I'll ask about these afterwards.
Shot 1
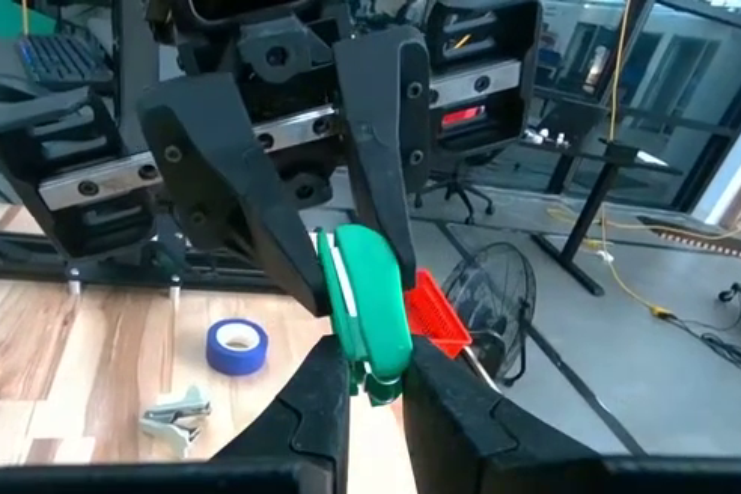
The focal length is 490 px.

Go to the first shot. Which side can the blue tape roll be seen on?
Left.
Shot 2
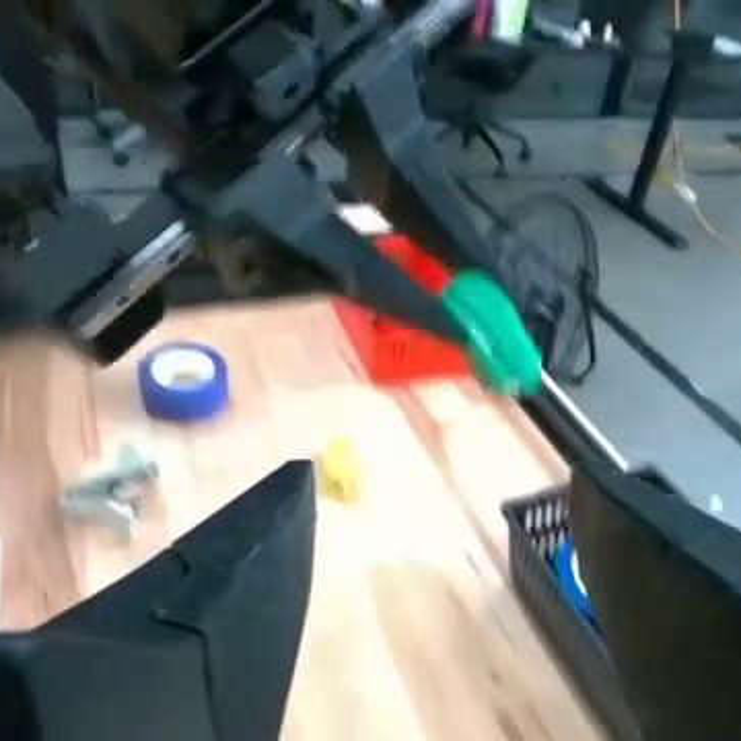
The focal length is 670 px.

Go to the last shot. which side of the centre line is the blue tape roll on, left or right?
Left.
